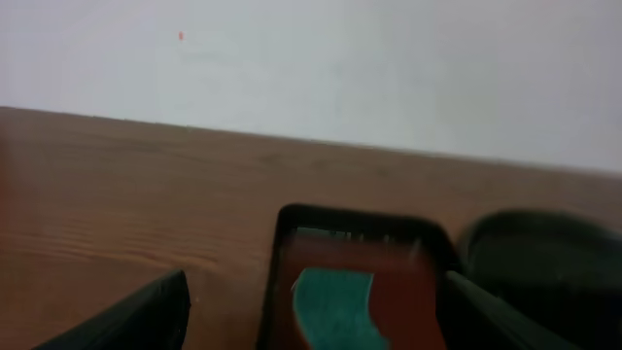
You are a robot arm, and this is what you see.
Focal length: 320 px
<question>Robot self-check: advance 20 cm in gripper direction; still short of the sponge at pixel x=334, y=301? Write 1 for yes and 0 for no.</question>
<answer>0</answer>
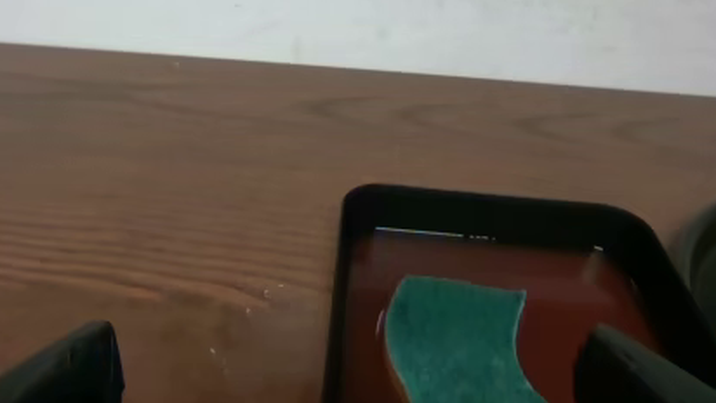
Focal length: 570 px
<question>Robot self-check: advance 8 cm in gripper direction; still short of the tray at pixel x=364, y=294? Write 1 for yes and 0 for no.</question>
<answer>1</answer>
